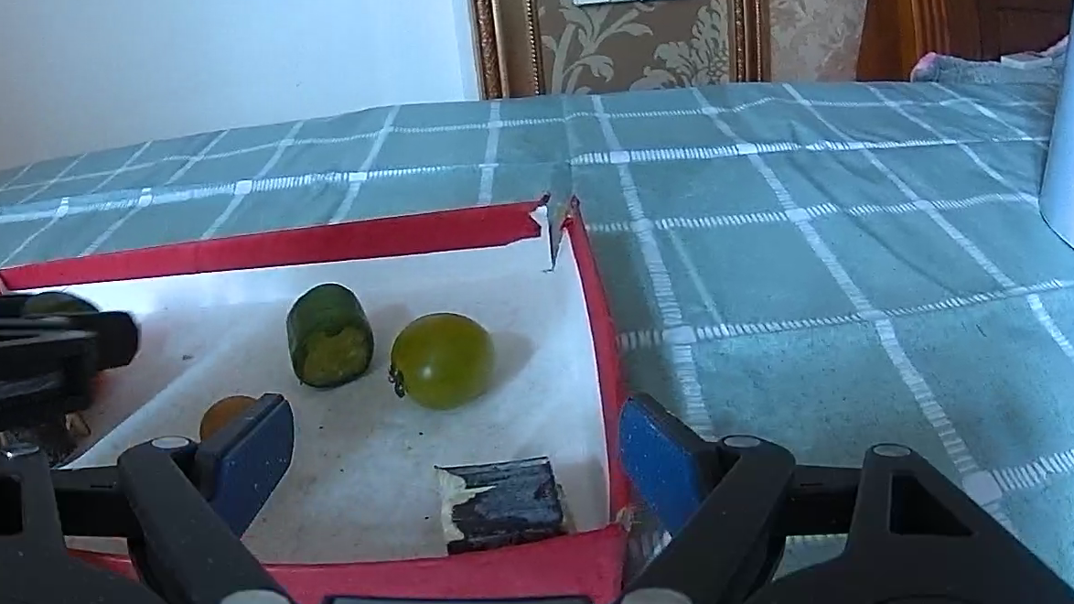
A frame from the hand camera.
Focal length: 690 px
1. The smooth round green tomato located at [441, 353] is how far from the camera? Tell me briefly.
23.3 cm, roughly.
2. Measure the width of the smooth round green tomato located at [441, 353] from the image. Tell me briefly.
3.6 cm, roughly.
